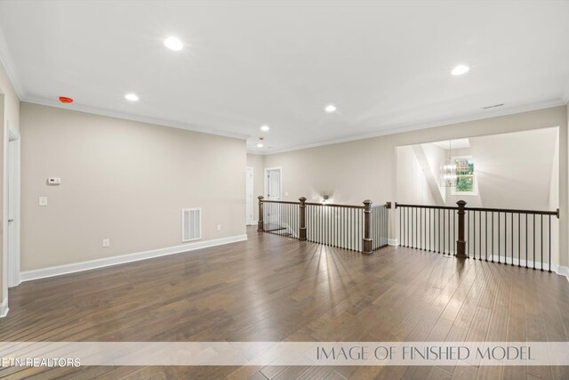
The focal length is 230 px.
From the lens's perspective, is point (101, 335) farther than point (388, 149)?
No

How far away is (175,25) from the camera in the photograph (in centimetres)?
199

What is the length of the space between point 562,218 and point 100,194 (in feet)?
24.9

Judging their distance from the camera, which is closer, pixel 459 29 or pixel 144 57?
pixel 459 29

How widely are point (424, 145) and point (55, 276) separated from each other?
9.00 metres

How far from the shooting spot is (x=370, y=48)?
2.31m

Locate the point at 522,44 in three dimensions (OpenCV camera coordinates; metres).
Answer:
(2.28, -1.40, 2.25)

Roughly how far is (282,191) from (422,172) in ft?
15.3

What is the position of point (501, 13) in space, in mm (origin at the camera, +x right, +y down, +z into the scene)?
(1714, -1388, 1851)

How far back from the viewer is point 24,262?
11.3 ft

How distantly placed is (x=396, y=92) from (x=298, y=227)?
175 inches

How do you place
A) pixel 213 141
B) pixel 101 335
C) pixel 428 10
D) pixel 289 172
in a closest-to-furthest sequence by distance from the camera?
pixel 428 10, pixel 101 335, pixel 213 141, pixel 289 172

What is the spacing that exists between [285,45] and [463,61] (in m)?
1.97

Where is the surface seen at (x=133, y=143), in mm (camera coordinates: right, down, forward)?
(-2856, -876, 4449)

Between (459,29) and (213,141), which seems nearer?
(459,29)

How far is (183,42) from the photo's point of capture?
221 centimetres

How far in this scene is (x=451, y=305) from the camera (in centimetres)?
271

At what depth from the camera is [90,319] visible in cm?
249

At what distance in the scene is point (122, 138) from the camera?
170 inches

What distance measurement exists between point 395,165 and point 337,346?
14.9 feet

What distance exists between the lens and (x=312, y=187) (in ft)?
24.9

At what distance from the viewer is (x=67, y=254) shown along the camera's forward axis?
377 cm

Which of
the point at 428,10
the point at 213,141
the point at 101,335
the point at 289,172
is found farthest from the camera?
the point at 289,172
